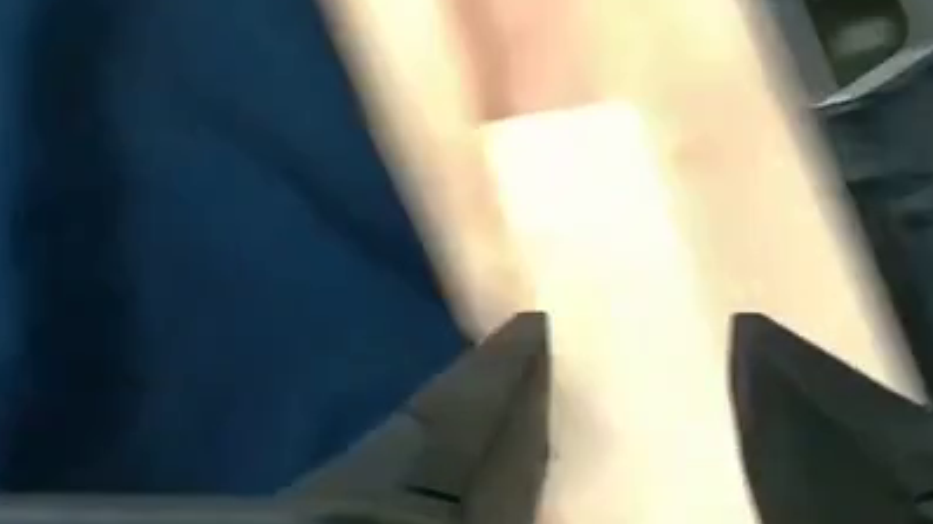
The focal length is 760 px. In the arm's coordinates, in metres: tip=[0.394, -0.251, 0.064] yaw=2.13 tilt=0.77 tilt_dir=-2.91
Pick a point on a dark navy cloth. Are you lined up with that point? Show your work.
Dark navy cloth: at (137, 316)
Spot straight below the gripper: (533, 414)
Gap right in the picture: about -0.084 m
Gap up in the picture: about 0.016 m
Picture right, in the arm's axes = (cos(yaw), sin(yaw)) = (cos(2.13), sin(2.13)) = (-0.531, 0.848)
Picture up, in the arm's axes = (-sin(yaw), cos(yaw)) = (-0.848, -0.531)
Move = gap right * picture right + gap up * picture up = -0.084 * (-0.531, 0.848) + 0.016 * (-0.848, -0.531) = (0.031, -0.080) m
Target = tip + move = (0.394, -0.251) + (0.031, -0.080) = (0.425, -0.331) m
Length of the move = sqrt(0.031^2 + (-0.080)^2) = 0.086 m
Lined up (within 0.02 m)? 0.086 >= 0.02, so no
